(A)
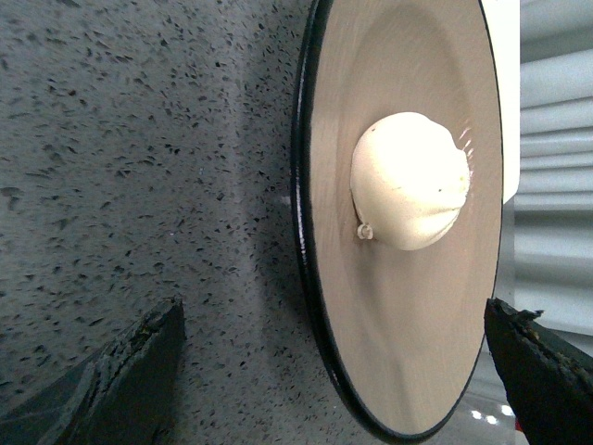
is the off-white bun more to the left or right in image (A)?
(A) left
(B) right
(B)
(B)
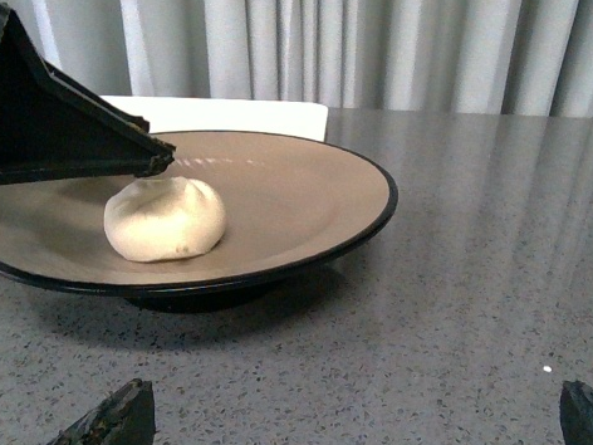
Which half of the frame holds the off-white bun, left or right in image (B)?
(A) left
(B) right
(A)
